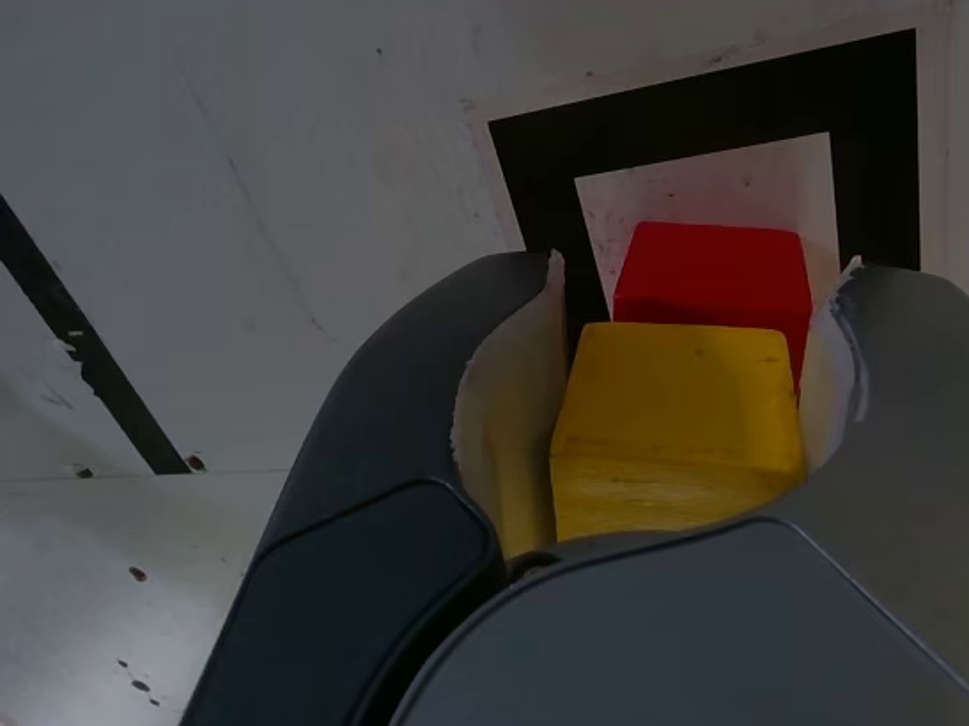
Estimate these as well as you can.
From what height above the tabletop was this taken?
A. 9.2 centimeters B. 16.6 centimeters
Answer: B.
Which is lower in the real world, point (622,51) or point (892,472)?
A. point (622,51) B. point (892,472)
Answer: A.
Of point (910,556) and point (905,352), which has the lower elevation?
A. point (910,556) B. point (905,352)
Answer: B.
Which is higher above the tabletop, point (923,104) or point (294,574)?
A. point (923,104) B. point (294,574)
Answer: B.
